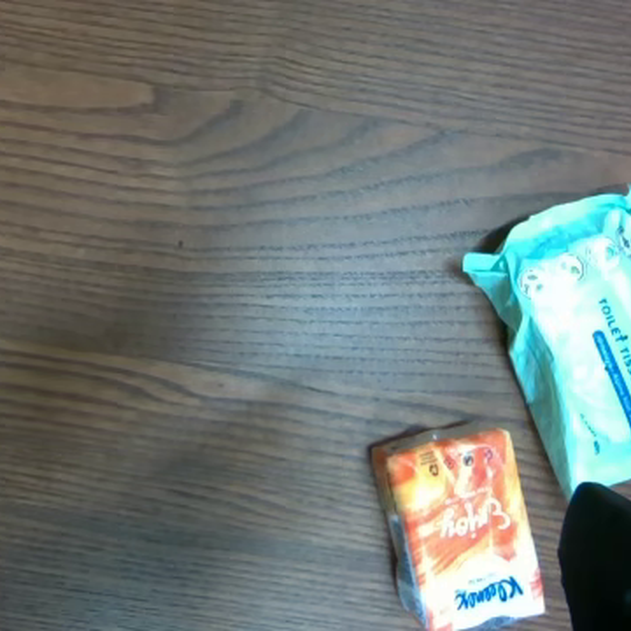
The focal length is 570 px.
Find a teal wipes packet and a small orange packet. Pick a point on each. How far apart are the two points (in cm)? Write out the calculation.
Teal wipes packet: at (621, 386), depth ≈ 22.5 cm
Small orange packet: at (446, 470), depth ≈ 22.4 cm
Offset in the image plane ≈ 7.8 cm
Depth offset = 22.5 − 22.4 = 0.1 cm
Distance = √(offset in the image plane² + depth offset²) = √(7.8² + 0.1²) = 7.8 cm
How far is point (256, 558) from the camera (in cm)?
25.0
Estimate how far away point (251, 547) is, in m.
0.250
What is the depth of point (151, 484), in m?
0.251
